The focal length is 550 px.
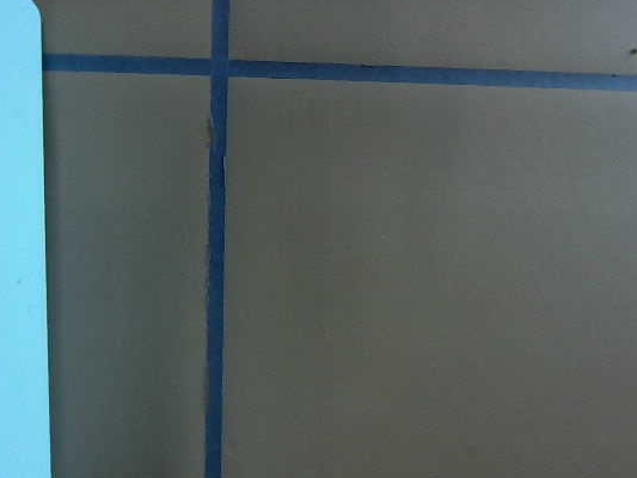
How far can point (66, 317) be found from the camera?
325mm

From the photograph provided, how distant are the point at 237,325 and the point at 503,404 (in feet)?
0.57

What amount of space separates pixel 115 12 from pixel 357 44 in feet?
0.47

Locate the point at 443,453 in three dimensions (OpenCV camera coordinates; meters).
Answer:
(0.078, 0.133, 0.346)

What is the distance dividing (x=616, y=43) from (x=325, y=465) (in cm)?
31.6

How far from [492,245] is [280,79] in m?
0.16

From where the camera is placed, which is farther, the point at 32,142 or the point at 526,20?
the point at 526,20

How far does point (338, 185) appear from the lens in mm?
333

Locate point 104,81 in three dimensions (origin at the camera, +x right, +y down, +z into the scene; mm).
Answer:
(-125, -92, 320)

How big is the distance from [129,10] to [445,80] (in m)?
0.19

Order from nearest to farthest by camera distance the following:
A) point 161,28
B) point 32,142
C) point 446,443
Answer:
point 32,142, point 161,28, point 446,443

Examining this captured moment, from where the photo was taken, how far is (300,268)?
33.4 centimetres

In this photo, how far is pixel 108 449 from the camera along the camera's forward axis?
0.33 meters

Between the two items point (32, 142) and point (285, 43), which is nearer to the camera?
point (32, 142)

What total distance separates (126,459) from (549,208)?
299 millimetres

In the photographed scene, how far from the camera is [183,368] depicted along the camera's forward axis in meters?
0.33

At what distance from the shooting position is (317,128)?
0.33 metres

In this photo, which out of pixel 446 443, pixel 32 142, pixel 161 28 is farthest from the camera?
pixel 446 443

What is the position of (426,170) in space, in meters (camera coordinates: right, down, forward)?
(0.066, -0.042, 0.336)

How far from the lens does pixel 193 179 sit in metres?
0.33

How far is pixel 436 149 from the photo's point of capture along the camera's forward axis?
0.34 m

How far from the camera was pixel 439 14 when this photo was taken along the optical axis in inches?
13.09

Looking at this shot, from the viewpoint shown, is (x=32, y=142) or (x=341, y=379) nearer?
(x=32, y=142)
